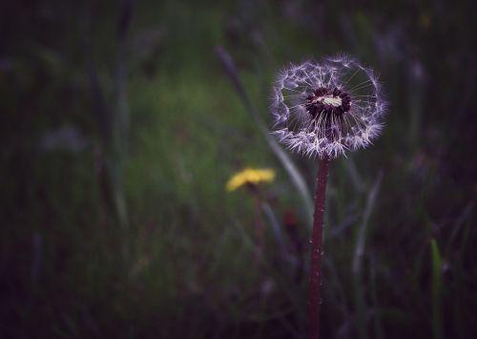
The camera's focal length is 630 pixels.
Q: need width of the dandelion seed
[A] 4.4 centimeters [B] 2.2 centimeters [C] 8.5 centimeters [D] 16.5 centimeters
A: A
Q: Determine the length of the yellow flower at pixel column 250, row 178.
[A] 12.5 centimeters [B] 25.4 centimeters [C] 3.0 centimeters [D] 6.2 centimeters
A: C
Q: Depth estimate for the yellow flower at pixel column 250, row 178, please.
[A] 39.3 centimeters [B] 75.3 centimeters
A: A
